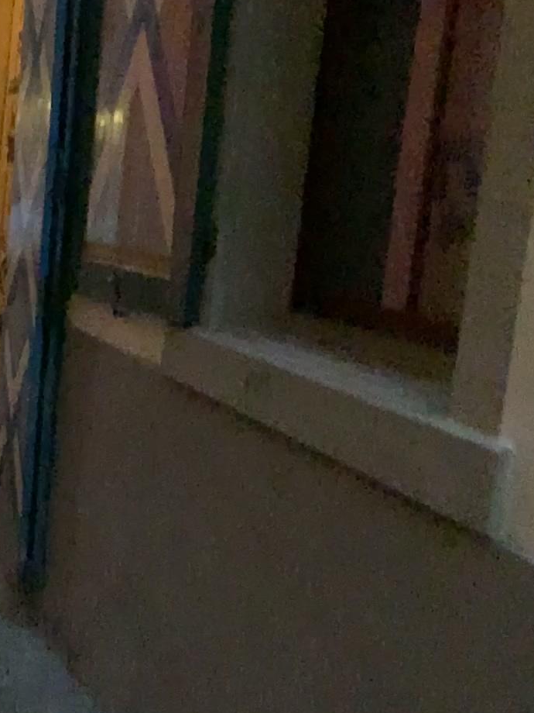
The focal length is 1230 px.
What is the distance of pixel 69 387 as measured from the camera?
3679mm

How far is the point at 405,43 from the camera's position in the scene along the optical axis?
2685 mm

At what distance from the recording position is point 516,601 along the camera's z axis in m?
1.84

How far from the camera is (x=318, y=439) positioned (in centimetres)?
237

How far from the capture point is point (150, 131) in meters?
3.15

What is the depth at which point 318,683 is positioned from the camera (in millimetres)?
2312

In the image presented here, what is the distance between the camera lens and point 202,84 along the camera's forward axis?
9.54ft

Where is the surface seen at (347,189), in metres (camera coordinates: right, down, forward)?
(0.19, -0.40, 3.00)

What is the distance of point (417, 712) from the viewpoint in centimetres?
203

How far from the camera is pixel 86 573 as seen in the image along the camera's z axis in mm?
3487

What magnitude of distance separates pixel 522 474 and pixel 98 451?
1802 mm

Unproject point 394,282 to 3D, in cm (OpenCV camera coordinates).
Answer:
(27, -16, 268)

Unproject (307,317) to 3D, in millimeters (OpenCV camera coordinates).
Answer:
(93, -91, 2903)

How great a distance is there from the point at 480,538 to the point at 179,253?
125 cm
